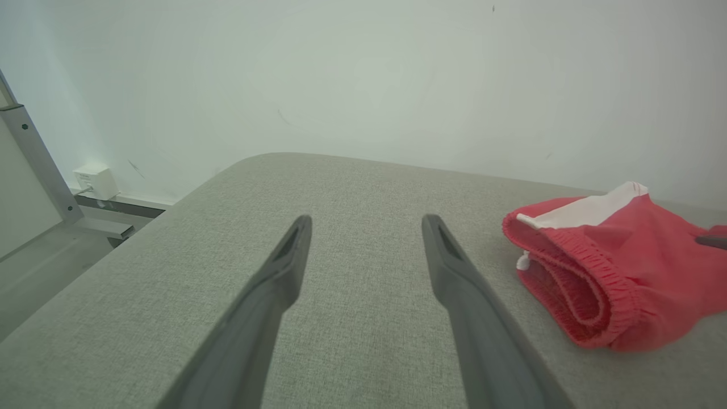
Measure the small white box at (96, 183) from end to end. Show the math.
Physical size ≈ 11.2 cm
Endpoints: (88, 164), (104, 199)
Size in the image = sqrt((104 - 88)^2 + (199 - 164)^2) = 38 px
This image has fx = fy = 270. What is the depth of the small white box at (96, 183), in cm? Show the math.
Depth = focal length * physical size / size in the image = 270 * 11.2 / 38 = 79.6 cm
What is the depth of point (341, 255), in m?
0.261
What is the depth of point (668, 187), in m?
0.556
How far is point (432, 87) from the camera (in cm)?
54.6
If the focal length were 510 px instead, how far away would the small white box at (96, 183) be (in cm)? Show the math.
Depth = focal length * physical size / size in the image = 510 * 11.2 / 38 = 150.3 cm
